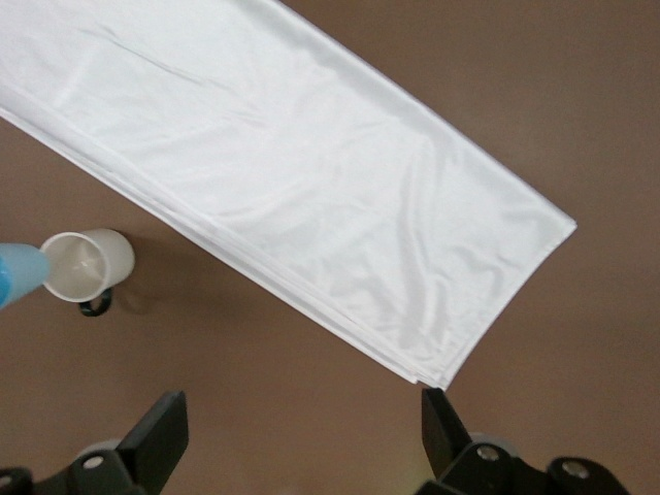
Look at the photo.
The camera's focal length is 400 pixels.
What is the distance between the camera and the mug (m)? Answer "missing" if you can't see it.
About 0.598 m.
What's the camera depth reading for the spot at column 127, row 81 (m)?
The spot at column 127, row 81 sits about 0.558 m away.
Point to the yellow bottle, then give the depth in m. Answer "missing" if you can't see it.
missing
